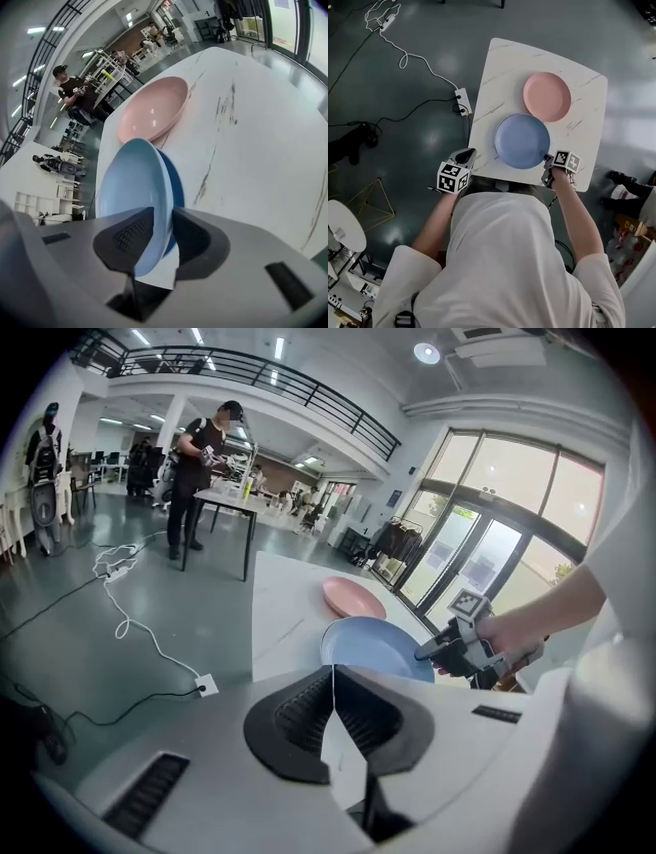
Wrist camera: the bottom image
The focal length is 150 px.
**How far is point (185, 616) away from point (391, 504)? [m] Format: JSON**
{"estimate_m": 4.33}

**How far is the blue plate at (374, 646) away from point (436, 551)? [m] Format: JSON**
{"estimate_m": 3.29}

**How far is point (226, 610) away from point (426, 560)? [m] Format: JSON**
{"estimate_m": 3.48}

**How far is point (453, 586) away from point (188, 622)? [m] Format: JSON**
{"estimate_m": 3.64}

**Given 0.5 metres, is the blue plate at (374, 646) nearer the camera than that? Format: JSON**
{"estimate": true}

